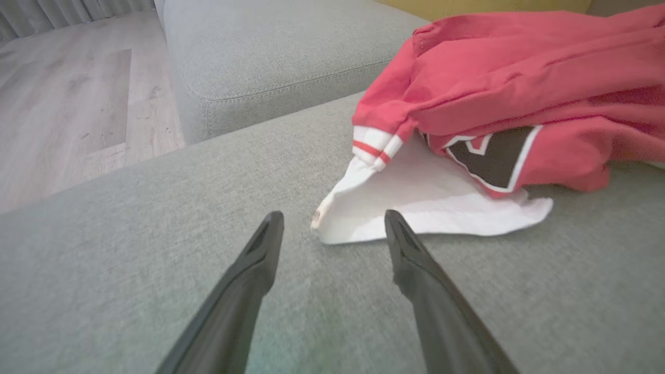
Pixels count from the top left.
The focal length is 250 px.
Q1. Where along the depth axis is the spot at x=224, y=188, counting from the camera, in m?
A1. 0.166

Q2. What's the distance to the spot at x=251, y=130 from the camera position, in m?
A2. 0.230

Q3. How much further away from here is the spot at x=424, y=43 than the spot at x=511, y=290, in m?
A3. 0.059

